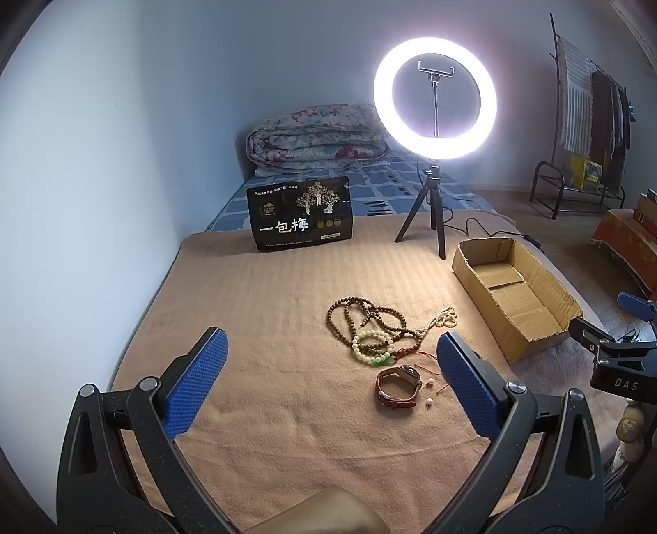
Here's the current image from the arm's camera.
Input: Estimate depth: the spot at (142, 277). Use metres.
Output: 0.444 m.
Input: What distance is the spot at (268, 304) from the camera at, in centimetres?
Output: 44.2 cm.
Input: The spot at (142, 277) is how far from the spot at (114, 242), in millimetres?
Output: 111 mm.
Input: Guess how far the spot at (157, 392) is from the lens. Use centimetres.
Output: 6.0 cm.
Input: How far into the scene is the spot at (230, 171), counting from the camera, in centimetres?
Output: 100.5 cm.
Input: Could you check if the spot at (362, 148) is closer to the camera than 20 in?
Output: No.
